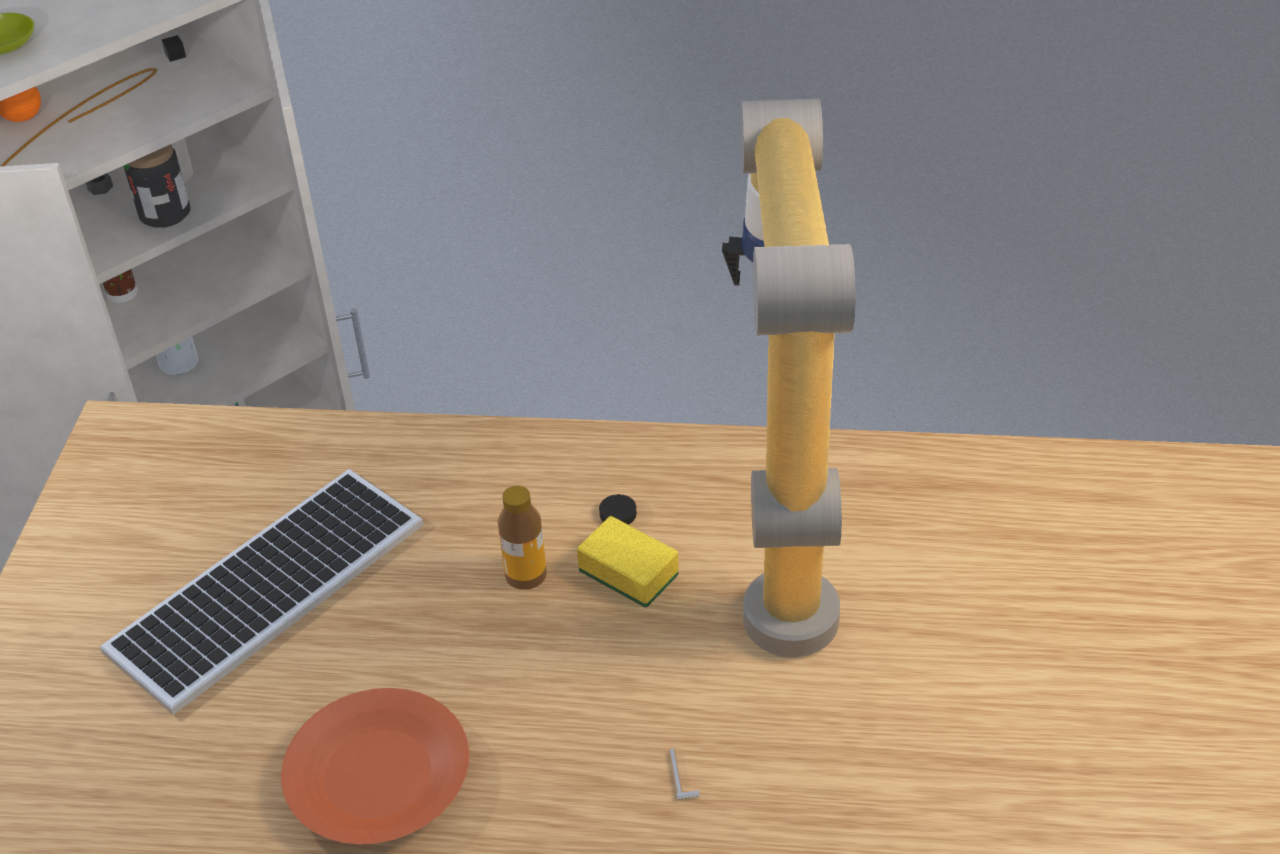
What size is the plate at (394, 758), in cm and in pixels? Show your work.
Real span ≈ 18.8 cm
Endpoints: (284, 796), (465, 735)
Span in pixels = √((465 − 284)² + (796 − 735)²) = 191 px
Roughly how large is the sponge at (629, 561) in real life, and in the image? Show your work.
Real span ≈ 10.4 cm
Endpoints: (587, 539), (669, 583)
Span in pixels = √((669 − 587)² + (583 − 539)²) = 93 px
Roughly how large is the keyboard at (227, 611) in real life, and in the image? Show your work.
Real span ≈ 35.4 cm
Endpoints: (135, 681), (384, 494)
Span in pixels = √((384 − 135)² + (681 − 494)²) = 311 px
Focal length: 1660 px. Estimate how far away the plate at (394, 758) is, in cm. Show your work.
Depth = focal length × real span ÷ span in pixels = 1660 × 18.8 ÷ 191 = 163.4 cm
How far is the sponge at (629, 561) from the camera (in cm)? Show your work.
Depth = focal length × real span ÷ span in pixels = 1660 × 10.4 ÷ 93 = 185.6 cm
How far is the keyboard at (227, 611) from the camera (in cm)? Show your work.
Depth = focal length × real span ÷ span in pixels = 1660 × 35.4 ÷ 311 = 189.0 cm
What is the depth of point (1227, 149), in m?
3.847
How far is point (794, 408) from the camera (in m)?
1.565
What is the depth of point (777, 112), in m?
1.818
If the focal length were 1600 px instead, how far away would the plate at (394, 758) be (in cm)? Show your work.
Depth = focal length × real span ÷ span in pixels = 1600 × 18.8 ÷ 191 = 157.5 cm
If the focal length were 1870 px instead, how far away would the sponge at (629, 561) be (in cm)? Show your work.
Depth = focal length × real span ÷ span in pixels = 1870 × 10.4 ÷ 93 = 209.1 cm
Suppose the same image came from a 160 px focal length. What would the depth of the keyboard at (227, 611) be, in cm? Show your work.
Depth = focal length × real span ÷ span in pixels = 160 × 35.4 ÷ 311 = 18.2 cm
